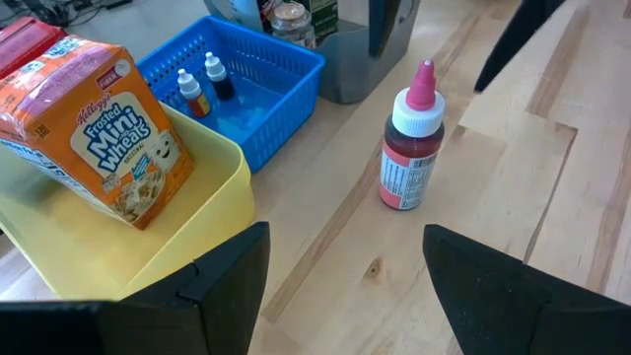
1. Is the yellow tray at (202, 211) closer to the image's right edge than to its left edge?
no
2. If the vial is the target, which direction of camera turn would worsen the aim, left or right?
left
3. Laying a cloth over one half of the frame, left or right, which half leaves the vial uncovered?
left
